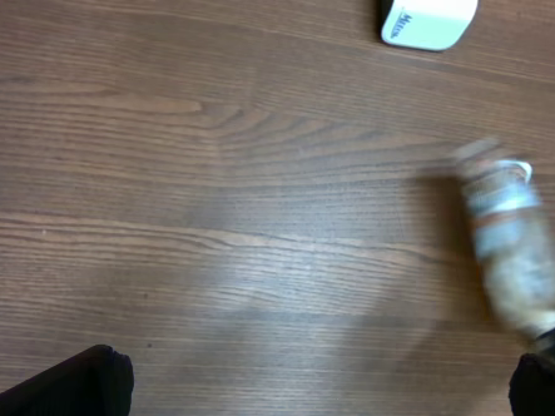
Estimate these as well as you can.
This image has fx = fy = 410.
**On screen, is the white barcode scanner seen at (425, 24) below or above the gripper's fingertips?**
above

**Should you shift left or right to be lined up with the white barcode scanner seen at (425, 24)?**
right

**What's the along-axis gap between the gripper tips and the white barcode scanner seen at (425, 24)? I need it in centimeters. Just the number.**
39.5

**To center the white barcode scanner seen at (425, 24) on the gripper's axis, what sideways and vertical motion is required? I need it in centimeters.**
11.0 to the right, 7.6 up

